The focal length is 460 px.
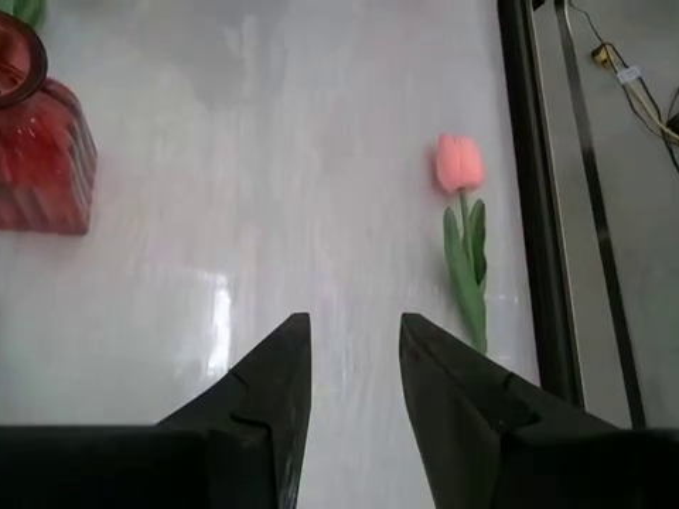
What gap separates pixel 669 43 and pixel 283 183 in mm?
3006

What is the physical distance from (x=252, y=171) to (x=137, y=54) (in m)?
0.100

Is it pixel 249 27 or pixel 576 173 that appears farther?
pixel 576 173

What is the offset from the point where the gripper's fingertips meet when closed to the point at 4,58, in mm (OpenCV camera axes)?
(-118, -86, 39)

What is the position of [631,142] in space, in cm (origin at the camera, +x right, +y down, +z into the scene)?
(129.0, -49.7, 209.1)

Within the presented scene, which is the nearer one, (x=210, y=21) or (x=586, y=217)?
(x=210, y=21)

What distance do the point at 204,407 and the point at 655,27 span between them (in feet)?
10.375

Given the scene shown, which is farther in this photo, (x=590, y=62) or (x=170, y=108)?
(x=590, y=62)

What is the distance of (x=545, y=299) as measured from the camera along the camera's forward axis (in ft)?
1.174

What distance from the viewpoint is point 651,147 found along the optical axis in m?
2.141

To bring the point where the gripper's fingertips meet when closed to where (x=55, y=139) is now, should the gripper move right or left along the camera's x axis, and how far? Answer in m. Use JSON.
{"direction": "left", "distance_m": 0.116}

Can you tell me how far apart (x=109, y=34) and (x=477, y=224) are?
279mm

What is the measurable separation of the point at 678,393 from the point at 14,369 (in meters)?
2.160

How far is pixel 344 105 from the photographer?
33.4 cm

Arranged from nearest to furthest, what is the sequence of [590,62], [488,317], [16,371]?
1. [16,371]
2. [488,317]
3. [590,62]

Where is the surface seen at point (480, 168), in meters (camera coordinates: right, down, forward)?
(0.102, -0.062, 0.340)

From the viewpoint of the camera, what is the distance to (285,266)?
28.2 cm

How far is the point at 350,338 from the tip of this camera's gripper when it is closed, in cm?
18.3

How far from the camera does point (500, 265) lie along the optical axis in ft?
1.178

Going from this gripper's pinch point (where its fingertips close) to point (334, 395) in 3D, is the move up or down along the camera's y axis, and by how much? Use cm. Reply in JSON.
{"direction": "down", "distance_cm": 6.6}

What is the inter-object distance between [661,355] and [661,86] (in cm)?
137.6

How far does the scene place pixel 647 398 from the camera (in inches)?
66.54

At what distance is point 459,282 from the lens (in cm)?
32.4

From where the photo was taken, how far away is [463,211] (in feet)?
1.121

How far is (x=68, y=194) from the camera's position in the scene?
197 millimetres

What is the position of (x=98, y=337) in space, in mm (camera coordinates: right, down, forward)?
(-124, 43, 228)

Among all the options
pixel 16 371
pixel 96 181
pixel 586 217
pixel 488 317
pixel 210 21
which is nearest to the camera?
pixel 16 371
